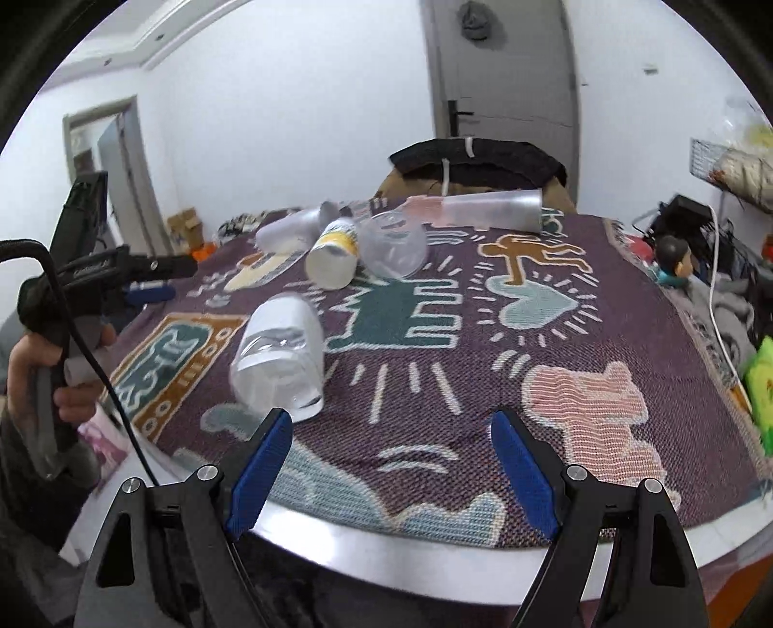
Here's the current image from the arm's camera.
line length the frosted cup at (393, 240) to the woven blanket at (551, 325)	20.6 centimetres
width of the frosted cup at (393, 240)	8.3 centimetres
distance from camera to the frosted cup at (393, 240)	35.0 centimetres
